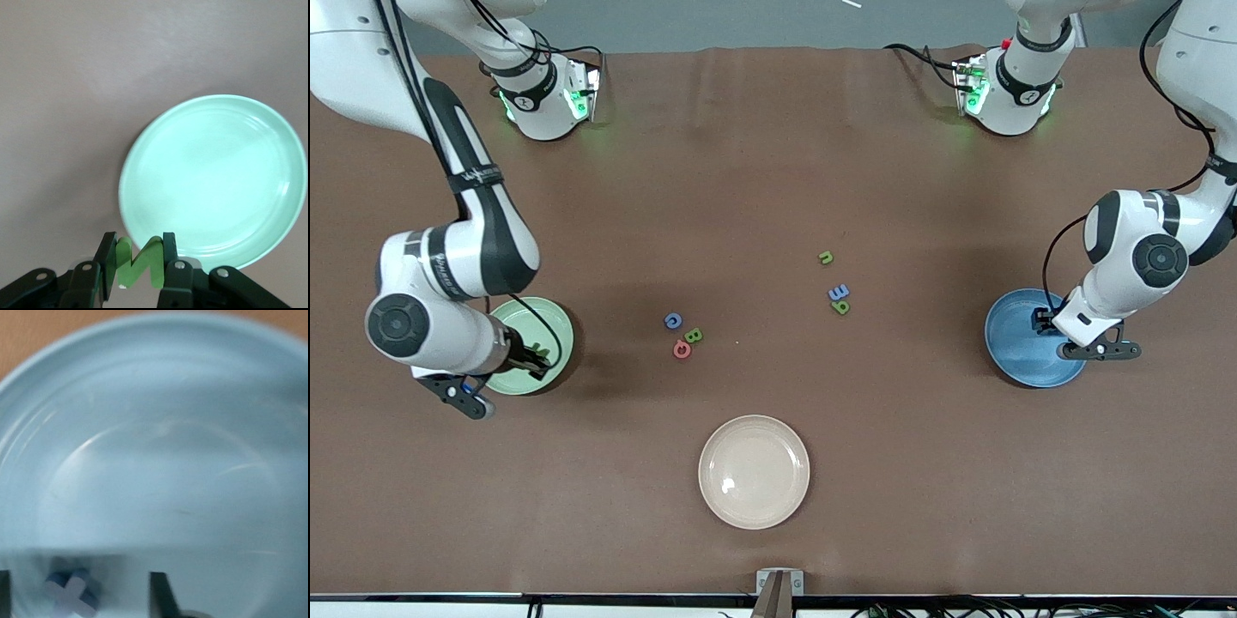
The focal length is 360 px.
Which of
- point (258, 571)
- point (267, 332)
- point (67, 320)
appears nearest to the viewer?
point (267, 332)

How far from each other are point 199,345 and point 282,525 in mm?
91

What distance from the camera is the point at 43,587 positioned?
17.7 cm

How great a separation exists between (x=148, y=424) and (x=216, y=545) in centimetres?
6.6

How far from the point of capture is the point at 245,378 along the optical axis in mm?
158

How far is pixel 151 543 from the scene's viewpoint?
17.6 cm

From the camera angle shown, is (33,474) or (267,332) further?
(33,474)

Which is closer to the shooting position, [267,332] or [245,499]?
[267,332]

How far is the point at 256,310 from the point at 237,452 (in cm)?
6.2

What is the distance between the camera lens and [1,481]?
162mm

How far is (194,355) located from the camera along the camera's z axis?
0.15 metres

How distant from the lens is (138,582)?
0.18 meters

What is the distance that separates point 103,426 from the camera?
0.538 feet

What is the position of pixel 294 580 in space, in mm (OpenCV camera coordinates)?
(66, 55, 182)

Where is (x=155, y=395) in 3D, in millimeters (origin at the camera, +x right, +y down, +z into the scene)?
(0, -30, 162)

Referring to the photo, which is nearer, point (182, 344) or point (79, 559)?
point (182, 344)

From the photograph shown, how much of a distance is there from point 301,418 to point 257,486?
34mm

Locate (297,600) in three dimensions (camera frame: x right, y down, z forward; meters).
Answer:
(0.067, 0.065, 0.183)

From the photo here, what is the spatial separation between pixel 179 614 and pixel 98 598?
7.1cm

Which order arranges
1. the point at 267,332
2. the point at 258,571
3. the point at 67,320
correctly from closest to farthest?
the point at 267,332, the point at 67,320, the point at 258,571

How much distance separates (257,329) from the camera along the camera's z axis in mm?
137

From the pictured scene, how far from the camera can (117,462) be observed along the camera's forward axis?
168 mm

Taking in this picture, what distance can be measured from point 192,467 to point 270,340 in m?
0.06
